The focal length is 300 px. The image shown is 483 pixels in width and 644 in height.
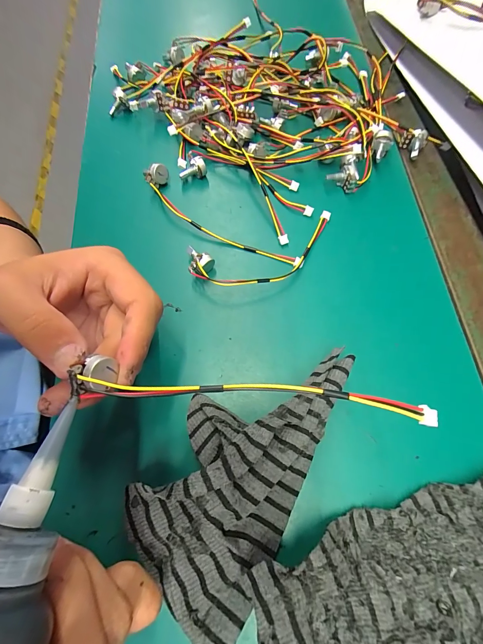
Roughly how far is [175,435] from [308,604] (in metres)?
0.12

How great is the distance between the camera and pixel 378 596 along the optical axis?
15.6cm

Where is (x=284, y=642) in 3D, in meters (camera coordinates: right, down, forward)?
(0.020, 0.149, 0.140)

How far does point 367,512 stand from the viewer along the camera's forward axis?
0.18m

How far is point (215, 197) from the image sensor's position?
0.912 feet

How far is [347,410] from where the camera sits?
0.20 m

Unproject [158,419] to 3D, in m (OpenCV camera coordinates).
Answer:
(-0.058, 0.069, 0.210)

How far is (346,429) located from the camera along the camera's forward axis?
202mm

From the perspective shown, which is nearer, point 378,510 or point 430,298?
point 378,510

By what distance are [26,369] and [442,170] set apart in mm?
450

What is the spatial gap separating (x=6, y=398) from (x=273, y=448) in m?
0.28

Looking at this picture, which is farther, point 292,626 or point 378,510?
point 378,510

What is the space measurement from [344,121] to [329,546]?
0.34 m

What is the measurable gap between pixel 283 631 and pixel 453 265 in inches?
10.23

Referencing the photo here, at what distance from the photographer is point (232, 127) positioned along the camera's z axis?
0.28 m

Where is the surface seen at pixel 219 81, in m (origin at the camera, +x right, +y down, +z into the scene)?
(-0.021, -0.232, 0.290)

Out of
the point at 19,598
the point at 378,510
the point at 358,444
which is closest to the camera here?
the point at 19,598

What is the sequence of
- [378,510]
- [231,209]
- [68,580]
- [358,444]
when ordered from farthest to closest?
[231,209], [358,444], [378,510], [68,580]

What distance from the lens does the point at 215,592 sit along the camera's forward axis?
0.16m

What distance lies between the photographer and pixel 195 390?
12.7cm

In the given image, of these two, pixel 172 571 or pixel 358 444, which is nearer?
pixel 172 571

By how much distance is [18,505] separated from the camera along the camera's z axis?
102 mm

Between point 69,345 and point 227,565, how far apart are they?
137 millimetres
